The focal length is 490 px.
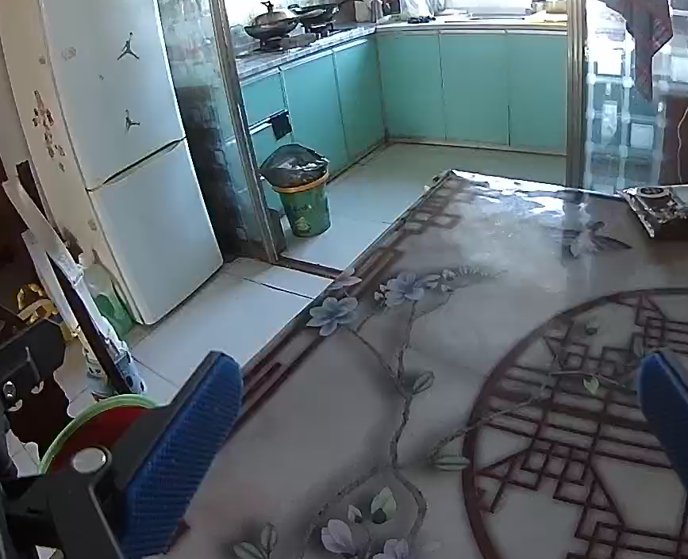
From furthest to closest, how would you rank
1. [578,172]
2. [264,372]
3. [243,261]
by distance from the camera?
[243,261] → [578,172] → [264,372]

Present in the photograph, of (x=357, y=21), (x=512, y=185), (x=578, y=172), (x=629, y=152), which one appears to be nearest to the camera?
(x=512, y=185)

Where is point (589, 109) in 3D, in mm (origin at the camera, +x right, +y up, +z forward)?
(601, 417, 1046)

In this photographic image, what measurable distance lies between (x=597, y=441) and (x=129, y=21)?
70.84 inches

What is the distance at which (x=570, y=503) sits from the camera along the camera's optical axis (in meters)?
0.311

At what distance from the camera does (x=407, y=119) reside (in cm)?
294.1

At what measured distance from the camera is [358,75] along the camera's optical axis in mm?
2689

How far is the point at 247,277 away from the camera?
206.7 cm

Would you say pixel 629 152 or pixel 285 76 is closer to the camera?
pixel 629 152

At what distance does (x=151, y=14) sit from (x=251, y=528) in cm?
174.7

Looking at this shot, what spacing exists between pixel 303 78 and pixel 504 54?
1.100 metres

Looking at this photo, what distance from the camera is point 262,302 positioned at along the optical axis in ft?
6.226

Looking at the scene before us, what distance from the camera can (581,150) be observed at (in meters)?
1.112

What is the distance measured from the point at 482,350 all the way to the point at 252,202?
1676 mm

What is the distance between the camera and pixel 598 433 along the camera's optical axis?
35.2 cm

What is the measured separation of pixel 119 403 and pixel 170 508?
582 millimetres

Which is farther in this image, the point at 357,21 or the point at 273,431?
the point at 357,21

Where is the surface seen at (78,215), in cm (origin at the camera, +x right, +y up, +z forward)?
(-104.3, 20.8, 168.9)

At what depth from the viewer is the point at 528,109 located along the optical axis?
2445 millimetres

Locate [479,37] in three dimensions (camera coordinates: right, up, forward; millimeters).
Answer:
(715, 1332, 2376)

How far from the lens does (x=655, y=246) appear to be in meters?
0.530

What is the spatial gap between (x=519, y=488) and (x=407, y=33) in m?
2.785

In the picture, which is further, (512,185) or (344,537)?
(512,185)
